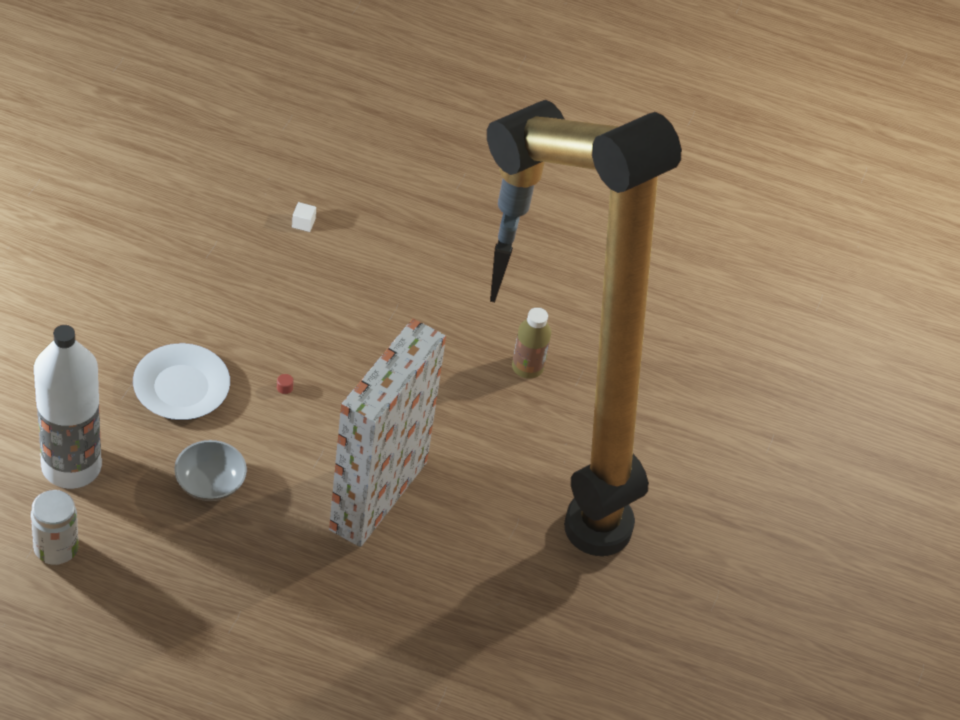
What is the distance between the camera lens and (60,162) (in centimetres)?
376.2

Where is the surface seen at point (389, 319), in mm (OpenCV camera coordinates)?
(-144, -65, 3628)

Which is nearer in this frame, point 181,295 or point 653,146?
point 653,146

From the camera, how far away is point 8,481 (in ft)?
11.012

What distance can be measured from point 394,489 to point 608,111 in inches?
37.07

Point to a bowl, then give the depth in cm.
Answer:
[210,470], 340.3 cm

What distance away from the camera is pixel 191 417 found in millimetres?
3444

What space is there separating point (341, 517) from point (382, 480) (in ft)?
0.302

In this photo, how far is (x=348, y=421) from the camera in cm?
314.4

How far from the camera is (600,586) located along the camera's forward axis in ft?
11.000

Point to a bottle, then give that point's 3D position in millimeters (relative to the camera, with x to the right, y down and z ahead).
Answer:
(68, 411), at (-582, 73, 3214)

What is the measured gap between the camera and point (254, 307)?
3613mm

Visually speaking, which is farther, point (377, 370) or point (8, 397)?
point (8, 397)

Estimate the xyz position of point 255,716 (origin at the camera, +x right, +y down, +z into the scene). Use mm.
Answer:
(-312, 495, 3157)

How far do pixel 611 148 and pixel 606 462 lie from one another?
0.571 metres

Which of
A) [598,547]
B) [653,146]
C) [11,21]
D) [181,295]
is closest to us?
[653,146]

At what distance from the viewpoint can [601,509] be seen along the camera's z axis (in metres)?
3.285

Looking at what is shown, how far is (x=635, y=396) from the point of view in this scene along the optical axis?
317.7 cm

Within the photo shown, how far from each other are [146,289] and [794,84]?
1.244m
